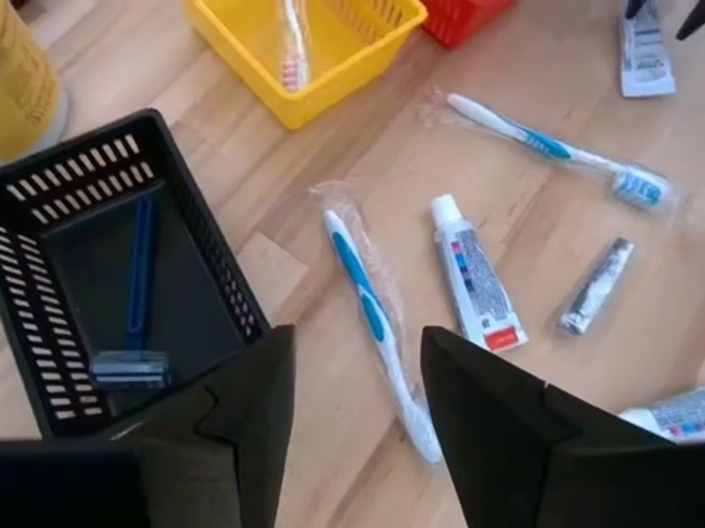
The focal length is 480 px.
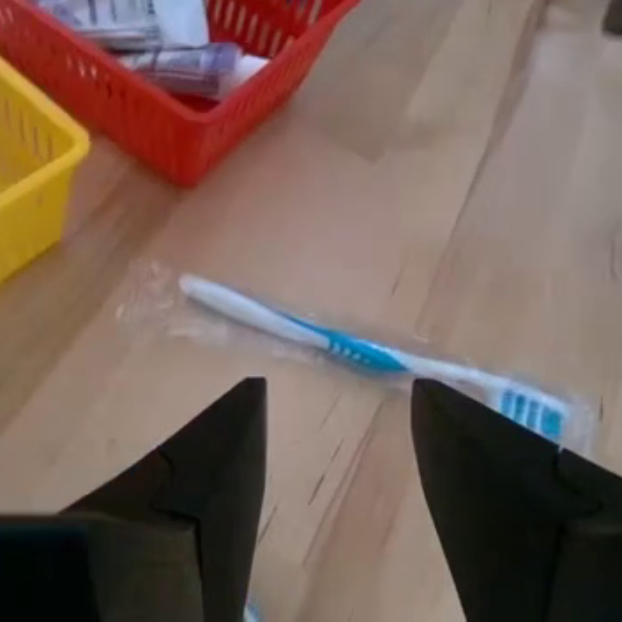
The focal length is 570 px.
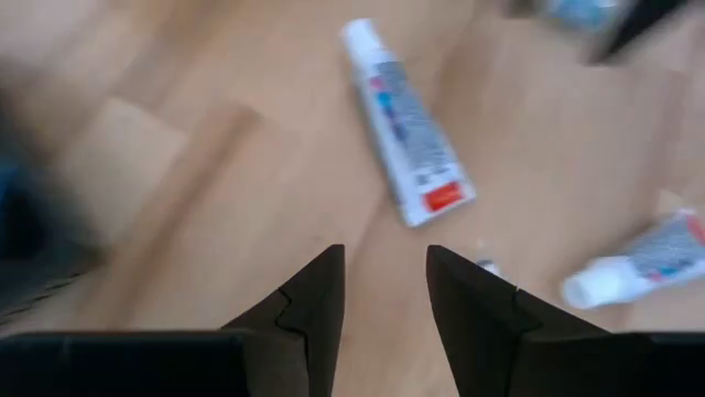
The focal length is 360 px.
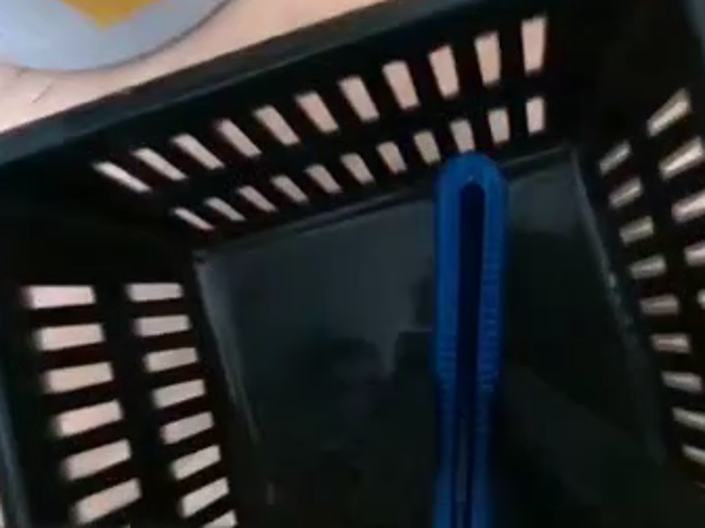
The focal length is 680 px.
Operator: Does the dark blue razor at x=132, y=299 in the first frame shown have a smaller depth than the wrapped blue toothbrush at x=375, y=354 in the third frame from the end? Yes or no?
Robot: no
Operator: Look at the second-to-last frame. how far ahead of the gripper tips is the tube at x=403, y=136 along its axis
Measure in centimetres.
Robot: 7.0
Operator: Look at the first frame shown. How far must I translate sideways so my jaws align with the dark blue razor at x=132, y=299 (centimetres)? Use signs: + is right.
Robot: -11.9
